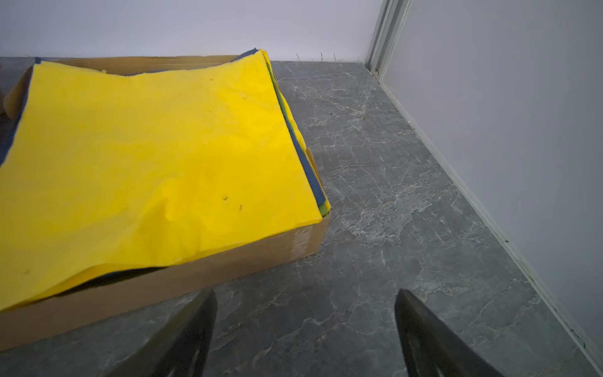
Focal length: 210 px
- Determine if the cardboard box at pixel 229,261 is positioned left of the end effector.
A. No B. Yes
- B
